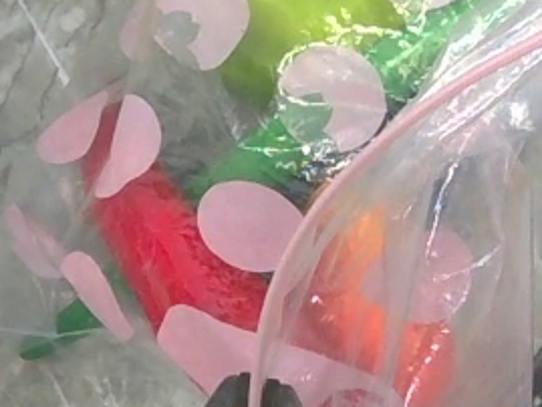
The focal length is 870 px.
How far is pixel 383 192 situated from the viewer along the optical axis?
173 millimetres

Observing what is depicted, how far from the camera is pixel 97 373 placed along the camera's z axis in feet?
0.935

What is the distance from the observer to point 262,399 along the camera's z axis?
0.128 meters

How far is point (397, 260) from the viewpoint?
17.7cm

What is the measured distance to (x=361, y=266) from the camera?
174 millimetres

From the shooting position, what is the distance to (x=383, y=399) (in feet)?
0.583

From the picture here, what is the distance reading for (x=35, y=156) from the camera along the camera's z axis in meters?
0.297

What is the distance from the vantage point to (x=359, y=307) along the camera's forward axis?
174mm
